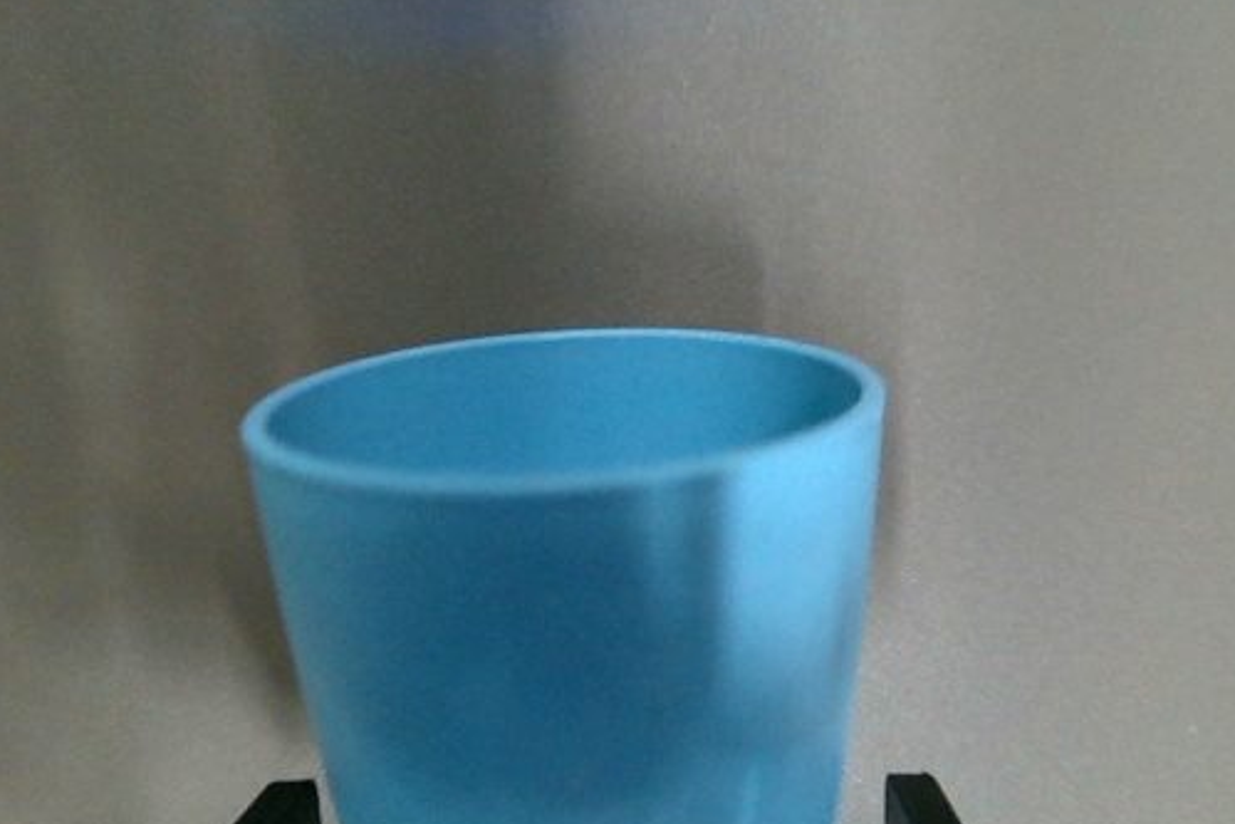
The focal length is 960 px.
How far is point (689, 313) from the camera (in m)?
0.160
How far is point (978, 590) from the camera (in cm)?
17.4
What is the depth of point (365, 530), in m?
0.103
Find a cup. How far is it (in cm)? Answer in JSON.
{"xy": [577, 671], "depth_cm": 10.7}
